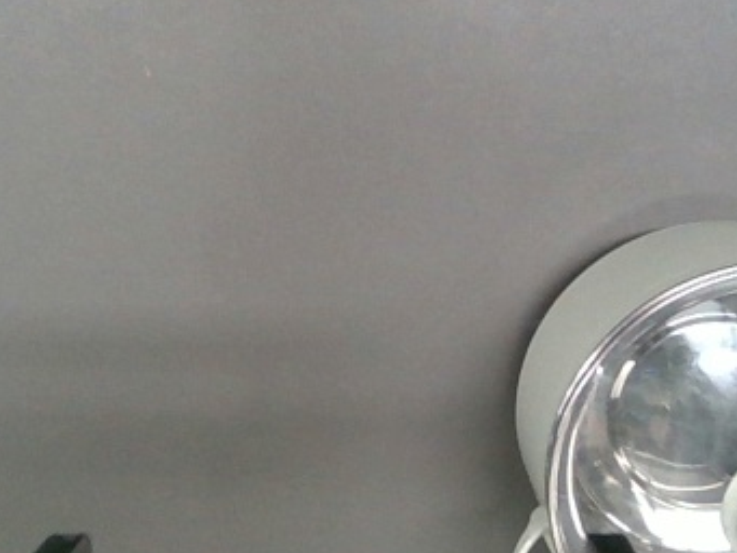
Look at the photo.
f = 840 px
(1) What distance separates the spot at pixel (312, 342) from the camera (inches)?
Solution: 22.8 in, roughly.
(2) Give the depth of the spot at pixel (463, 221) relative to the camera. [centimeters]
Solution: 55.8 cm, roughly.
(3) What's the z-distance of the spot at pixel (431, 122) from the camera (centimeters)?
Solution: It's roughly 54.5 cm from the lens.
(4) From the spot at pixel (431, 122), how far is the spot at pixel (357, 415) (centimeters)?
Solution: About 20.9 cm, straight-line.
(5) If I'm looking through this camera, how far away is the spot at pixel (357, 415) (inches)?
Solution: About 23.2 in.
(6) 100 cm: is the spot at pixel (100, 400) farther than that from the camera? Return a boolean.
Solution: false
